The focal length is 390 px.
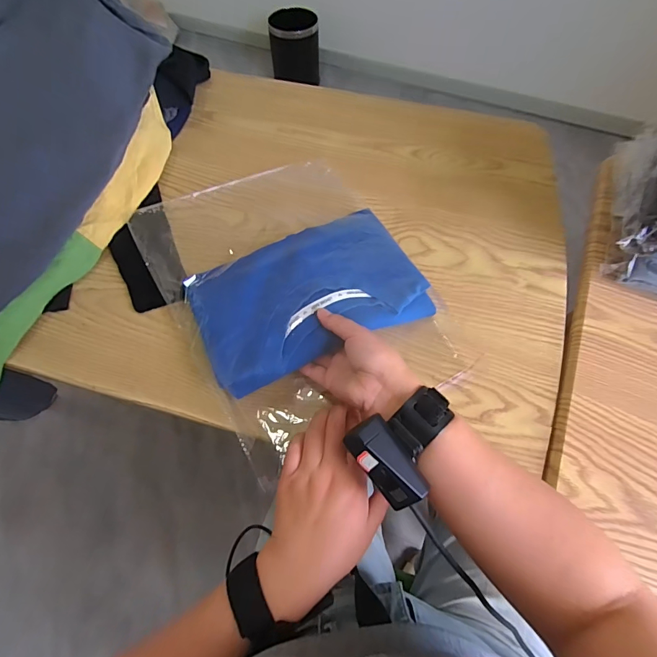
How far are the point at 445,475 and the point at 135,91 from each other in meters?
0.633

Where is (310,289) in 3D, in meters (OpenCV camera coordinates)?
(-0.019, -0.041, 0.420)

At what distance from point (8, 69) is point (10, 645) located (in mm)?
1186

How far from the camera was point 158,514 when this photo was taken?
97.3 centimetres

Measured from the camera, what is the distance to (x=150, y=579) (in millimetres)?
908

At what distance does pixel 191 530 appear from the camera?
0.964m

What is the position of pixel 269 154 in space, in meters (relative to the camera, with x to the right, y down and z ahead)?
(-0.092, -0.274, 0.622)

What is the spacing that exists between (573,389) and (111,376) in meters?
0.494

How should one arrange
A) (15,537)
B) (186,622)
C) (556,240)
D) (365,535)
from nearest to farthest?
(186,622) → (365,535) → (556,240) → (15,537)

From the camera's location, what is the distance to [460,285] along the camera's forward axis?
48.7cm

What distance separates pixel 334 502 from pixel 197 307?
0.811ft

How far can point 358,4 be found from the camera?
194.4 cm

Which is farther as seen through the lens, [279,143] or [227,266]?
[279,143]

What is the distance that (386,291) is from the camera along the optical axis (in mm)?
426

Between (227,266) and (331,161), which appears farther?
(331,161)

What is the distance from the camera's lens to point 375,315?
41.9cm

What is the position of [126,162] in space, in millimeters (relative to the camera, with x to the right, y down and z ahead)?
(-273, -223, 531)

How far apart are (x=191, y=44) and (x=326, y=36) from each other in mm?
796

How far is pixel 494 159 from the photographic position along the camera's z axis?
595 millimetres

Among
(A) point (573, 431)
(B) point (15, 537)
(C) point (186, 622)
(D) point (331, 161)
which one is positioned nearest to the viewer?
(C) point (186, 622)

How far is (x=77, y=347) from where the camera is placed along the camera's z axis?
17.43 inches

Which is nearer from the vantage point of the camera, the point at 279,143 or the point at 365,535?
the point at 365,535

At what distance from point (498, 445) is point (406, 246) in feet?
0.857
